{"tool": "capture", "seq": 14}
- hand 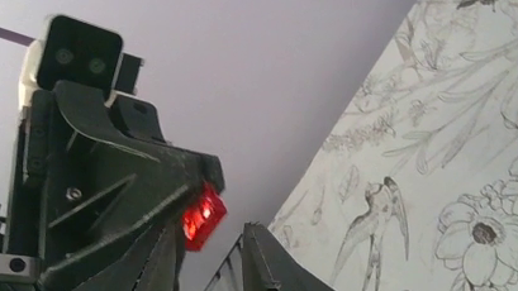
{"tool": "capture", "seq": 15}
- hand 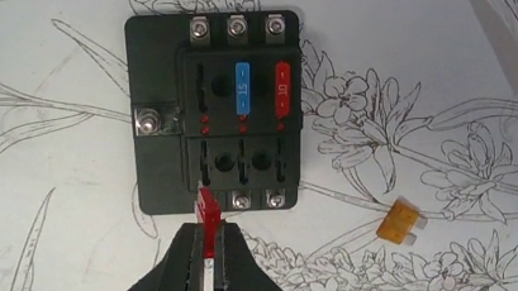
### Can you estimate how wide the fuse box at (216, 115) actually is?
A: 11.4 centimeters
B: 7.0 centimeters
B

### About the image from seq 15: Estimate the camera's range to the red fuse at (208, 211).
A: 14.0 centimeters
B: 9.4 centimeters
A

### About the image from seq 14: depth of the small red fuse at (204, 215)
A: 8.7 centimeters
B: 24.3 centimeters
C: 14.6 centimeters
C

